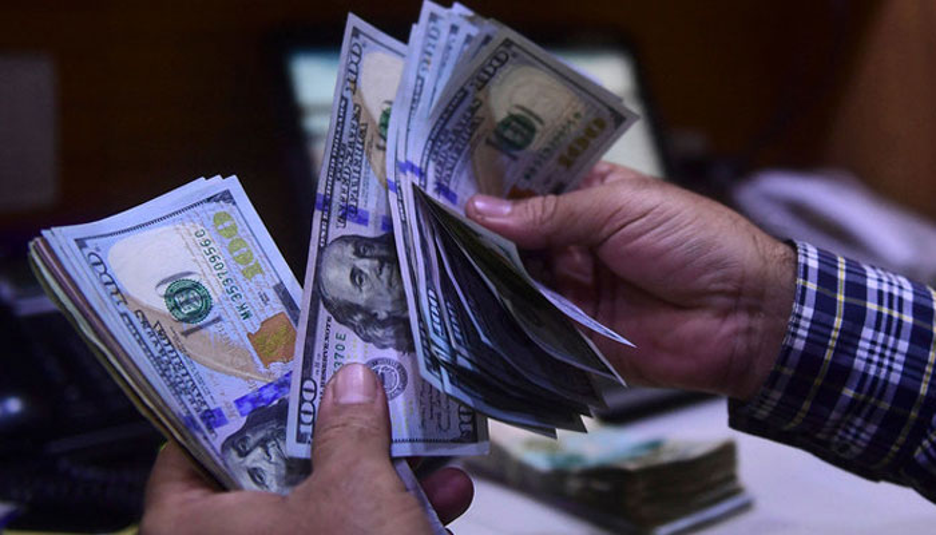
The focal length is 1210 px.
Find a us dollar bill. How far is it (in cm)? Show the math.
Position in the image: (367, 268)
Edge pixels: (351, 19), (391, 452)
Apparent span = √((391 - 351)² + (452 - 19)²) = 435 px
Physical span ≈ 15.9 cm
Depth = focal length · physical span / apparent span = 1210 · 15.9 / 435 = 44.2 cm
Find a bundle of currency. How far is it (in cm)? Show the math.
Position in the image: (194, 325)
Edge pixels: (110, 217), (435, 530)
Apparent span = √((435 - 110)² + (530 - 217)²) = 451 px
Physical span ≈ 15.8 cm
Depth = focal length · physical span / apparent span = 1210 · 15.8 / 451 = 42.4 cm
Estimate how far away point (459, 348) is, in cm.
42.2
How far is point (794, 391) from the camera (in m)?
0.492
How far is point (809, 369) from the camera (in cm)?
48.9
